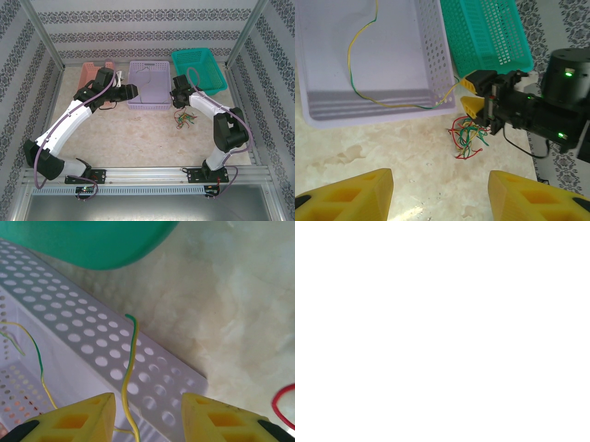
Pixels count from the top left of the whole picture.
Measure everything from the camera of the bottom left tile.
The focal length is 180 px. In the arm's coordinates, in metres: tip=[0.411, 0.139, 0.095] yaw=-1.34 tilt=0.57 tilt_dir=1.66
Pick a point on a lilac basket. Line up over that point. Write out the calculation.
Lilac basket: at (92, 340)
Where the gripper would land: (199, 343)
Error right in the picture ≈ -0.066 m
Error up in the picture ≈ 0.010 m
Picture right, in the arm's axes = (cos(yaw), sin(yaw)) = (cos(-1.34), sin(-1.34)) = (0.229, -0.973)
Picture up, in the arm's axes = (-sin(yaw), cos(yaw)) = (0.973, 0.229)
Move = error right × picture right + error up × picture up = -0.066 × (0.229, -0.973) + 0.010 × (0.973, 0.229) = (-0.005, 0.067) m
Goal = tip + move = (0.411, 0.139) + (-0.005, 0.067) = (0.406, 0.206) m
Length of the move = √((-0.005)² + 0.067²) = 0.067 m
Lined up before the move (within 0.02 m)? 0.067 ≥ 0.02, so no
